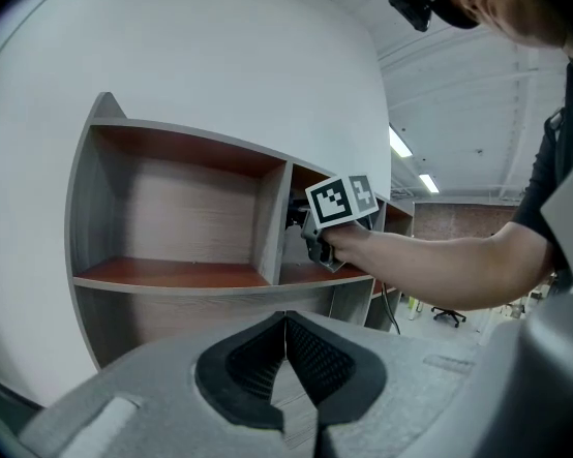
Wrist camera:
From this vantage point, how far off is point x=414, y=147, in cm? roughly 221.9 cm
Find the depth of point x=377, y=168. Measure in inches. roughly 23.9 in
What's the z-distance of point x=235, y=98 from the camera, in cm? roughly 31.6 cm
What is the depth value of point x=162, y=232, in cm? roughly 26.8 cm
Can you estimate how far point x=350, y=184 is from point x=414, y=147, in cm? roughly 337.3 cm
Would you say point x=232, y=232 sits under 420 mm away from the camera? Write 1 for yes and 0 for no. 1
